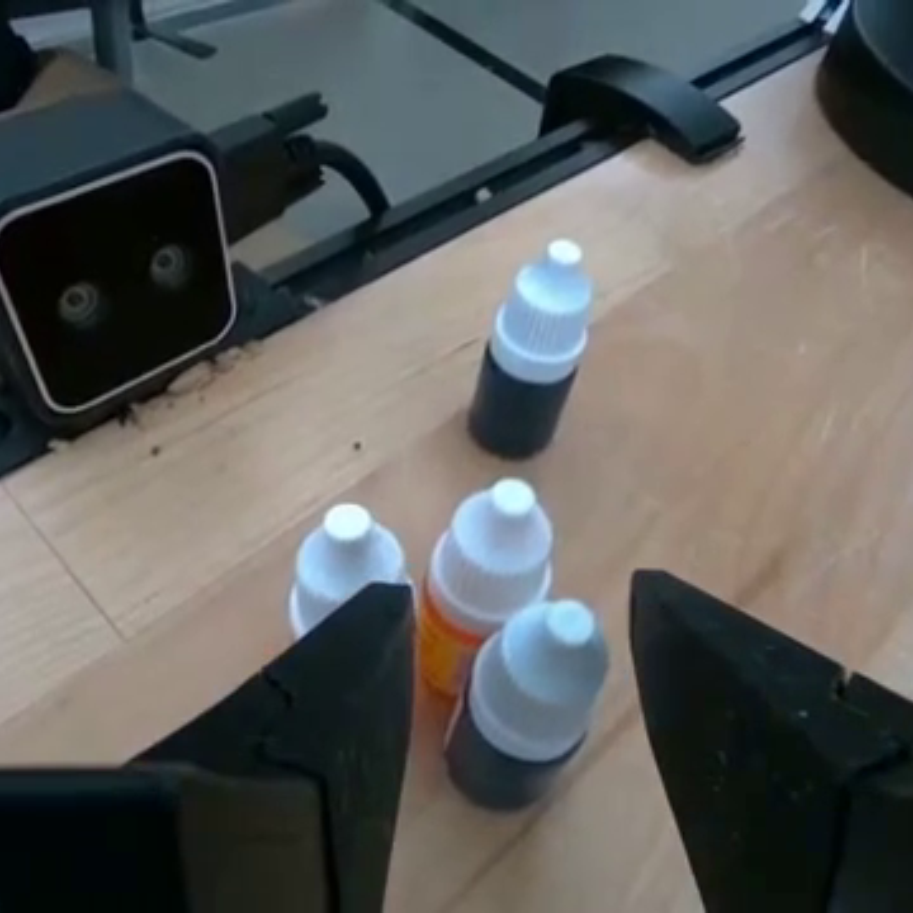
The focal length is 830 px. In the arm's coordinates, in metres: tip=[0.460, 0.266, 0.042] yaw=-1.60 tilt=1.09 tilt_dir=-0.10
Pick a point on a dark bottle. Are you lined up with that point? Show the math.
Dark bottle: pixel (533, 703)
Where the gripper would land if it went straight down: (524, 605)
Gap right in the image ≈ 0.001 m
Gap up in the image ≈ -0.012 m
Image right, in the arm's axes = (cos(yaw), sin(yaw)) = (cos(-1.60), sin(-1.60)) = (-0.029, -1.000)
Image up, in the arm's axes = (-sin(yaw), cos(yaw)) = (1.000, -0.029)
Move = gap right × image right + gap up × image up = 0.001 × (-0.029, -1.000) + (-0.012) × (1.000, -0.029) = (-0.012, -0.001) m
Goal = tip + move = (0.460, 0.266) + (-0.012, -0.001) = (0.448, 0.265) m
Length of the move = √((-0.012)² + (-0.001)²) = 0.012 m
Lined up (within 0.02 m)? 0.012 < 0.02, so yes
